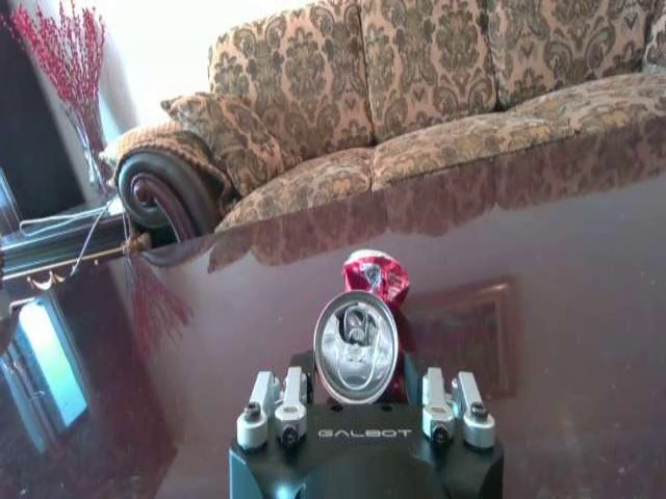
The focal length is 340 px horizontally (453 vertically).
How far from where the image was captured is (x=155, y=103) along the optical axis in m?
1.94

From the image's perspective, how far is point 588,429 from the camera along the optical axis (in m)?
0.17

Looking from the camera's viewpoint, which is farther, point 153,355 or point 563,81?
point 563,81

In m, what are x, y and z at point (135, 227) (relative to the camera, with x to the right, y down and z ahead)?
(-0.717, -0.076, 1.207)

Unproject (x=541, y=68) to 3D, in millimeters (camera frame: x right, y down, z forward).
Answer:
(808, -552, 1316)

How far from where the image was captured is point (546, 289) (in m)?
0.27

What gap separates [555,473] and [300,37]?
1.56 m

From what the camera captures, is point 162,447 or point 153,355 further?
point 153,355

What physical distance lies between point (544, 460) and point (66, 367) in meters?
0.45

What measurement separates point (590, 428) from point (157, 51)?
2.22m

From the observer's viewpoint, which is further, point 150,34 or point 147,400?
point 150,34

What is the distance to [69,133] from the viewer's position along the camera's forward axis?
207.2cm

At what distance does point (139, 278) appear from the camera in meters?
0.56

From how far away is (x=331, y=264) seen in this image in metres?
0.41

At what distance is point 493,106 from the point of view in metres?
1.37

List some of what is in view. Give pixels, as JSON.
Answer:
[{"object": "can", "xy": [357, 348]}]

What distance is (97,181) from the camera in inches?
74.97

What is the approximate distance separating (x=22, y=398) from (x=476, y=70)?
1.52 metres
